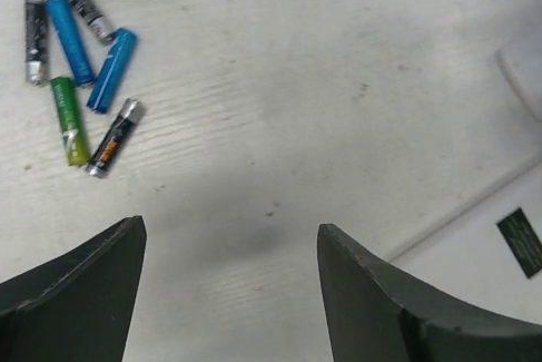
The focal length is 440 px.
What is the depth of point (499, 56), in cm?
24.5
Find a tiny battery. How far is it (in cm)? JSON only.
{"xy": [116, 64], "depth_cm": 21.4}
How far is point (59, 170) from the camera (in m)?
0.22
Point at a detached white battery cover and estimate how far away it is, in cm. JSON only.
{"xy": [516, 254], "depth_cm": 23.1}
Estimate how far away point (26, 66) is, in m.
0.21
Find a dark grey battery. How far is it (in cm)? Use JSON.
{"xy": [35, 0], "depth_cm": 20.8}
